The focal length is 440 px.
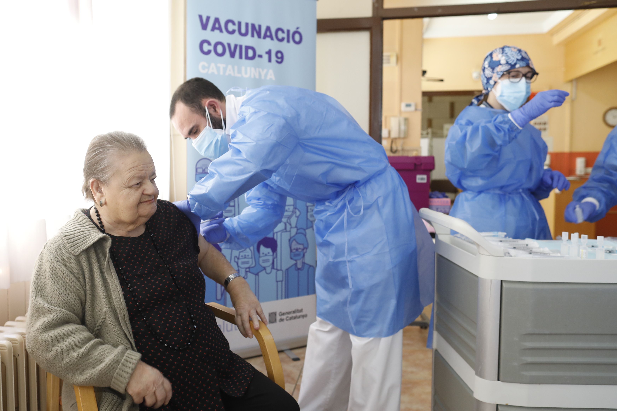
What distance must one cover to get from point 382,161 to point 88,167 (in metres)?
0.94

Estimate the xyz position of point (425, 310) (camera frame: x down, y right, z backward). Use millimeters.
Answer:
(860, 959, -3576)

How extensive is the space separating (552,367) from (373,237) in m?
0.63

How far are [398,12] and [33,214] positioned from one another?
8.60 feet

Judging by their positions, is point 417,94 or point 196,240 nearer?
point 196,240

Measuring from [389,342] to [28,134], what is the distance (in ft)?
5.03

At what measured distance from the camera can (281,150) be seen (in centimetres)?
133

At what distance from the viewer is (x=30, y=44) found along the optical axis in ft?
5.40

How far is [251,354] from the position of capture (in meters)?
2.69

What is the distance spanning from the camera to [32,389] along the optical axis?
1489mm

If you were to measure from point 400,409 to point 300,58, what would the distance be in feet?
6.63

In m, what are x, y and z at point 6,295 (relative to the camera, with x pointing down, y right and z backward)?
(0.35, -1.17, -1.69)

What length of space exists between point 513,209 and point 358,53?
173cm

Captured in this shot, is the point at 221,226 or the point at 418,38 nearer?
the point at 221,226

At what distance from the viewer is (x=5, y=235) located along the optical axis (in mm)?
1589

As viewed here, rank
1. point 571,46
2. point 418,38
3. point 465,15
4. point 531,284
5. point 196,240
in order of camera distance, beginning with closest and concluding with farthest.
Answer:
point 531,284 < point 196,240 < point 465,15 < point 418,38 < point 571,46

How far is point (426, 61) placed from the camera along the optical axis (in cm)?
650

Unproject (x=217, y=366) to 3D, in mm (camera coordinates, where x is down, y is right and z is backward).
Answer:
(487, -276, -1312)

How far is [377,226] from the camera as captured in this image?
4.84ft

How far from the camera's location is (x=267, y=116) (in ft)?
4.34

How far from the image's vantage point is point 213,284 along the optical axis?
247 centimetres

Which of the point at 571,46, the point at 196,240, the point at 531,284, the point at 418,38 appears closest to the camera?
the point at 531,284

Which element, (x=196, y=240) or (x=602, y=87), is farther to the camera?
(x=602, y=87)
